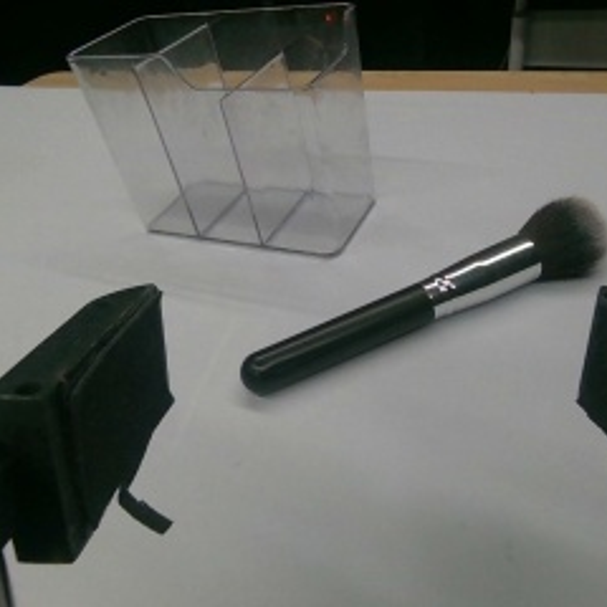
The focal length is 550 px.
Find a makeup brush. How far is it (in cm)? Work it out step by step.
Position in the image: (557, 249)
Edge pixels: (257, 393), (604, 220)
Apparent size = sqrt((604 - 257)^2 + (393 - 220)^2) = 388 px
True size: about 15.7 cm
Depth = focal length * true size / apparent size = 550 * 15.7 / 388 = 22.3 cm
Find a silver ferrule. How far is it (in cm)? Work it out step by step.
Position in the image: (499, 269)
Edge pixels: (474, 256), (493, 298)
Apparent size = sqrt((493 - 474)^2 + (298 - 256)^2) = 46 px
True size: about 1.9 cm
Depth = focal length * true size / apparent size = 550 * 1.9 / 46 = 22.7 cm
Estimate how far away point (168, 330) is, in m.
0.256
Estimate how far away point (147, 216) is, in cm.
31.1
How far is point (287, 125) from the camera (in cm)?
23.0
